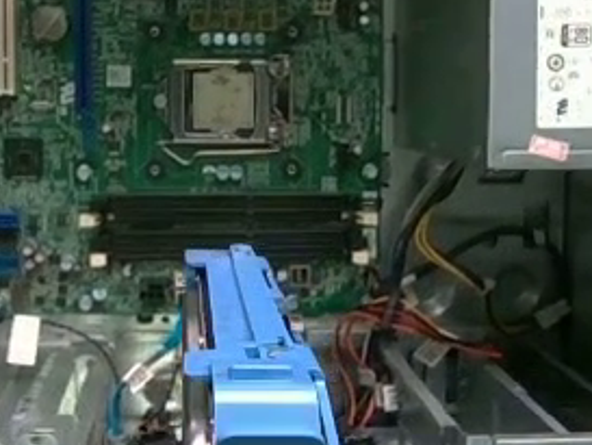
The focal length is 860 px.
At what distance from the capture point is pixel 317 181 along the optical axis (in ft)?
1.555

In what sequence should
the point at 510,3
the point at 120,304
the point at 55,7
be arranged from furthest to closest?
the point at 120,304 > the point at 55,7 > the point at 510,3

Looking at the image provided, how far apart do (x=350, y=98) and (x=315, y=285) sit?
0.342 ft

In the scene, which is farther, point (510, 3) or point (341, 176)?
point (341, 176)

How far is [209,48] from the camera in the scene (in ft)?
1.488

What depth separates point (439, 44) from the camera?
398 millimetres

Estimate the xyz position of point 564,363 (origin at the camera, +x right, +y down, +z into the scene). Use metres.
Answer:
(0.147, 0.077, 0.501)

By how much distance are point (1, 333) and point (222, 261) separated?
0.810ft

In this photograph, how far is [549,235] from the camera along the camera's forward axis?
504 mm

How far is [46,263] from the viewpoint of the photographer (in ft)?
1.509

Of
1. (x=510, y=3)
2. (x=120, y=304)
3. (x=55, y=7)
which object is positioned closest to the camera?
(x=510, y=3)

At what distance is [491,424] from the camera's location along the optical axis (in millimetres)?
445

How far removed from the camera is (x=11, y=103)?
0.444 meters

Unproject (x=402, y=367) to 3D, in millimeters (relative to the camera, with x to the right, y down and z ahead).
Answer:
(50, 69, 430)

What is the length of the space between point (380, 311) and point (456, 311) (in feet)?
0.209

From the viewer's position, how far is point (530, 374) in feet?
1.474

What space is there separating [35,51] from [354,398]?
0.831 ft

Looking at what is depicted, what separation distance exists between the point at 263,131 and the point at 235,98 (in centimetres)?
2.3

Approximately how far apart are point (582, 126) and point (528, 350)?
17.8cm

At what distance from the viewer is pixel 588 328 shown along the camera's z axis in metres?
0.477

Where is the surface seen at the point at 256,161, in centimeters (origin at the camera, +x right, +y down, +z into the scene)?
(-2.2, -3.3, 46.7)

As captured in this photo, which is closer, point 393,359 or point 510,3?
point 510,3
